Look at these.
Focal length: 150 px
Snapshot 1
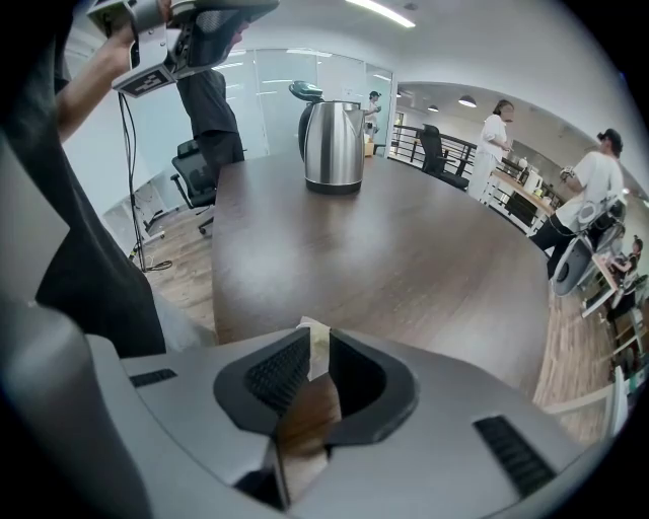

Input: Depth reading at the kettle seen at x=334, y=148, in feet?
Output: 1.0 feet
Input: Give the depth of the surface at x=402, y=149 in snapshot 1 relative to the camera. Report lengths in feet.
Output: 12.2 feet
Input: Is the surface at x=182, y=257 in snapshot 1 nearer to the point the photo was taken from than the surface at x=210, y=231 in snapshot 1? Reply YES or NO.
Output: YES
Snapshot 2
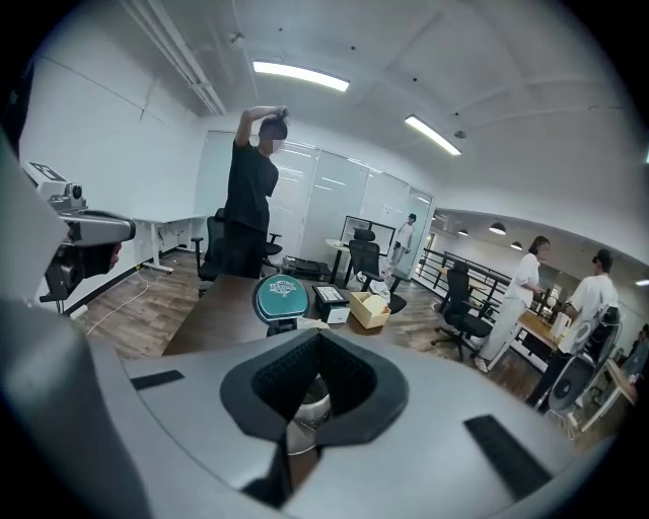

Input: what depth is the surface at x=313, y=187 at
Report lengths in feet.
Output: 9.3 feet
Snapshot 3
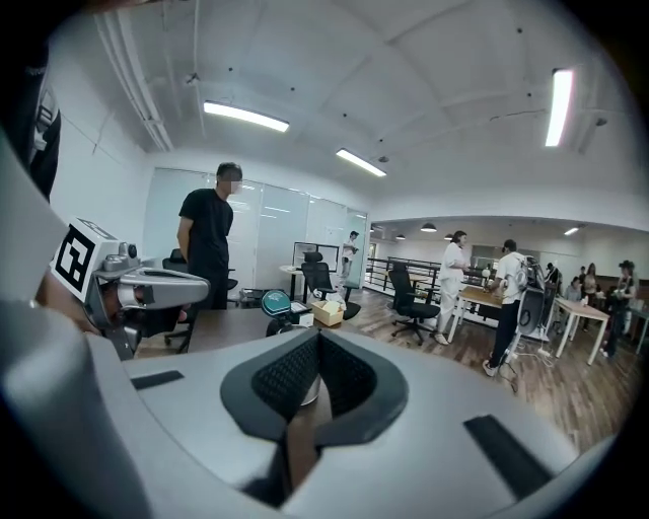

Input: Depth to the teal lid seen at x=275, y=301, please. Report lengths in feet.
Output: 1.4 feet
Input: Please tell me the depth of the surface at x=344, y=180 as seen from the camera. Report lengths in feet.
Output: 13.0 feet
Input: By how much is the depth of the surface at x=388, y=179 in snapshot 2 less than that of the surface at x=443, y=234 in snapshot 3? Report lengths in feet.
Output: 4.5 feet
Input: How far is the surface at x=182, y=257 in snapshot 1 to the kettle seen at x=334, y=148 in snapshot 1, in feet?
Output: 6.0 feet
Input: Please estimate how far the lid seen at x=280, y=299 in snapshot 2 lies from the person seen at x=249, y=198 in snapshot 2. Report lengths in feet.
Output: 3.3 feet
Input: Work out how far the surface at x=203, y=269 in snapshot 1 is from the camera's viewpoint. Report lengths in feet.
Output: 3.9 feet
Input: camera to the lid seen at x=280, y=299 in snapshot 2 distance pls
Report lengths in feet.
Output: 0.7 feet
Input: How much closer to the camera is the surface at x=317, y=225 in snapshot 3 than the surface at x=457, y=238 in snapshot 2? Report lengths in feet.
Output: 2.6 feet
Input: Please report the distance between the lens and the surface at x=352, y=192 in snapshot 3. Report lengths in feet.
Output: 13.6 feet
